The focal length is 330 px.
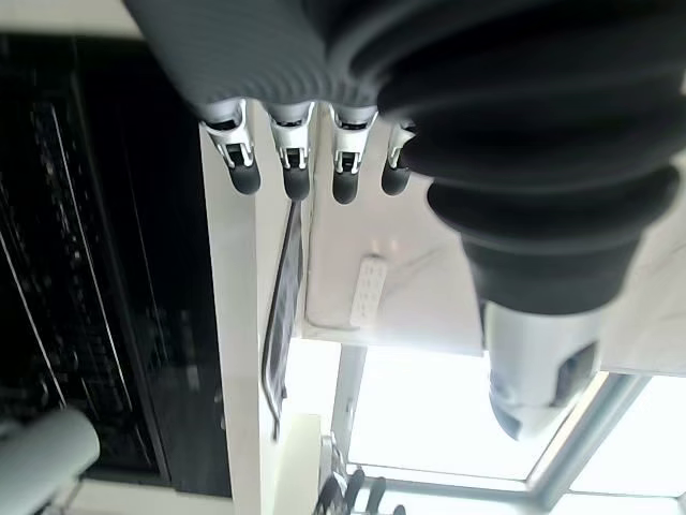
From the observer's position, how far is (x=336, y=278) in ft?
3.09

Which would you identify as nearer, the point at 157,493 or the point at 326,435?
the point at 157,493

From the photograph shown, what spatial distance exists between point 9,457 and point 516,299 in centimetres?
45.8

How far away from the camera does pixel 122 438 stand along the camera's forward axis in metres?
0.48

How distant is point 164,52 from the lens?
65 millimetres

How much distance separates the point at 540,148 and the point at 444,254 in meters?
0.90

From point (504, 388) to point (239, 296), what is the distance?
28.2 cm

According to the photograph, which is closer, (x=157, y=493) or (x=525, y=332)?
(x=525, y=332)

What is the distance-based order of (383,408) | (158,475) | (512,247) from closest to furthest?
(512,247)
(158,475)
(383,408)

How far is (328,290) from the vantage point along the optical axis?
3.136ft

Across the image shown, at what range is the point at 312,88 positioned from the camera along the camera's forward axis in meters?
0.07

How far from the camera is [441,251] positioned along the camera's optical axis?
0.91 meters

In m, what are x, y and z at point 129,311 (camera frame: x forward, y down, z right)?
(0.385, 0.041, -0.252)

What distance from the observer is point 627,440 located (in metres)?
1.71

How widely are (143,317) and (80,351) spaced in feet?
0.38

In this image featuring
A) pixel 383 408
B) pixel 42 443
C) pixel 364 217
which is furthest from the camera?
pixel 383 408

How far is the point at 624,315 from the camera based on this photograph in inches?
39.95

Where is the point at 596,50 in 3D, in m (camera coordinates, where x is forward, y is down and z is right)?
(0.042, -0.028, 0.031)

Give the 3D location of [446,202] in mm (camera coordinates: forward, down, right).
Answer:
(68, -15, 20)

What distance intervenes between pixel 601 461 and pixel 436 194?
238.4cm

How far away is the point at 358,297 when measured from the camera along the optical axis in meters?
0.95

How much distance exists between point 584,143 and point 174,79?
0.08 m

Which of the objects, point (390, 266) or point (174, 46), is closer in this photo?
point (174, 46)
